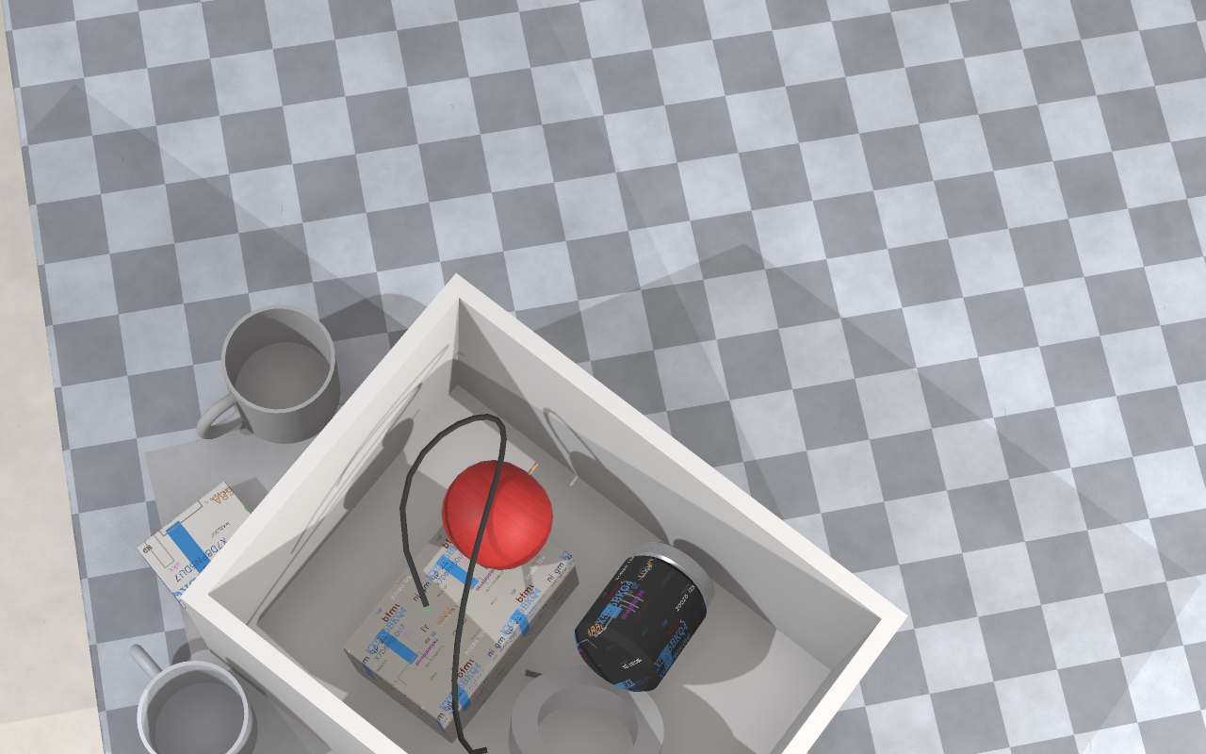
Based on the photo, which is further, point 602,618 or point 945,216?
point 945,216

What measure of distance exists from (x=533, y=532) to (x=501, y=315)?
0.16 metres

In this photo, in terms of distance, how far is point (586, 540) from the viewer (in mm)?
1805

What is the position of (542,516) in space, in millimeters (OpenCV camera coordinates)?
(-44, 101, 1667)

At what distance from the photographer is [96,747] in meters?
2.65

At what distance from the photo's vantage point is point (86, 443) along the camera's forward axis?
5.920ft

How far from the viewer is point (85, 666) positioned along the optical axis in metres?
2.67

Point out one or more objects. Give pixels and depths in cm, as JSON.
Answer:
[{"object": "box", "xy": [426, 636], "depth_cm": 170.1}]

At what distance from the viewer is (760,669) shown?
1785 mm

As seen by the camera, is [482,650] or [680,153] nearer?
[482,650]

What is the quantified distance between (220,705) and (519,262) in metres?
0.43

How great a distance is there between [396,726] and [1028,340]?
603 millimetres

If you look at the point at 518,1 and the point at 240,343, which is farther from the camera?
the point at 518,1

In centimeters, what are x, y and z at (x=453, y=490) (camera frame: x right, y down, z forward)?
(-10.9, 8.3, 167.1)

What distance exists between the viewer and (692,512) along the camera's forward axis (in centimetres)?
168.0

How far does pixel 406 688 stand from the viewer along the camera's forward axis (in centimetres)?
168.7

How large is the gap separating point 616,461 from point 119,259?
45.5 cm

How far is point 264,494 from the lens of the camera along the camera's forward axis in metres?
1.80
